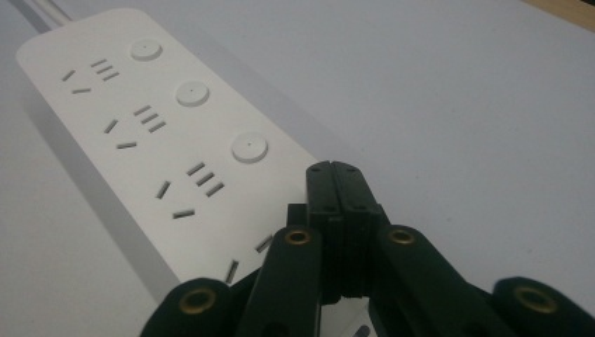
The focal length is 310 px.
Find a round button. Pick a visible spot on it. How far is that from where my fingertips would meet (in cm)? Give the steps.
Where the fingertips would meet: at (321, 186), depth ≈ 11.2 cm
Round button: at (249, 146), depth ≈ 12.6 cm
Ahead = object depth - fingertip depth = 12.6 - 11.2 = 1.4 cm
Right of the fingertips ≈ -2.9 cm
Down from the fingertips ≈ -1.5 cm
Distance = √(ahead² + right² + down²) = √(1.4² + (-2.9)² + (-1.5)²) = 3.6 cm
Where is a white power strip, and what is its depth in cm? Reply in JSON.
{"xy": [199, 164], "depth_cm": 12.2}
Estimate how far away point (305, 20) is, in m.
0.233
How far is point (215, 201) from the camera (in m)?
0.113
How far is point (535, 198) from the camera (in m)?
0.160
